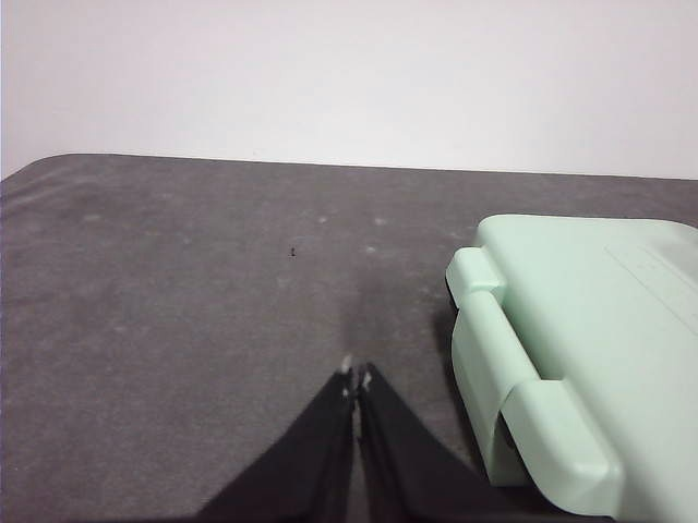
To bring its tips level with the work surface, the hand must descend 13.1 cm.
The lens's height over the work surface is 21.8 cm.
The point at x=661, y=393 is 8.7 cm above the work surface.
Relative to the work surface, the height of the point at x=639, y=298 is 8.7 cm.
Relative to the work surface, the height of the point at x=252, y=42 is 15.1 cm.
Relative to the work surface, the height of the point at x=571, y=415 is 7.8 cm.
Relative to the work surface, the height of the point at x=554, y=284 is 8.6 cm.
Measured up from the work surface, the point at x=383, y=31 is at 17.4 cm.
